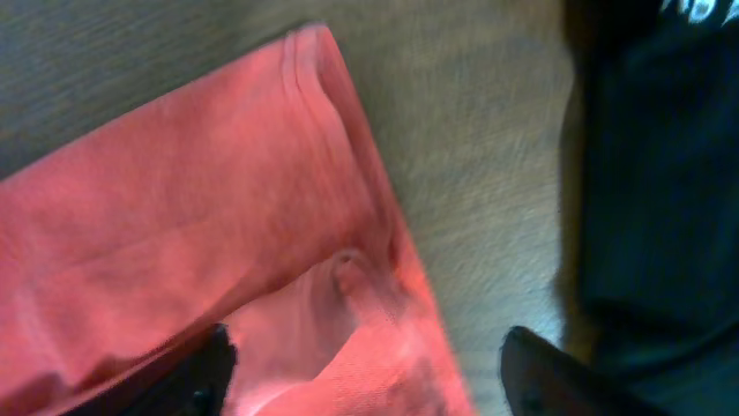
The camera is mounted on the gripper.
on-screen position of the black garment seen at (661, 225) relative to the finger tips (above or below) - above
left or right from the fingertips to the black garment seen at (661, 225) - right
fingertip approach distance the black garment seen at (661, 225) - 4.0 cm
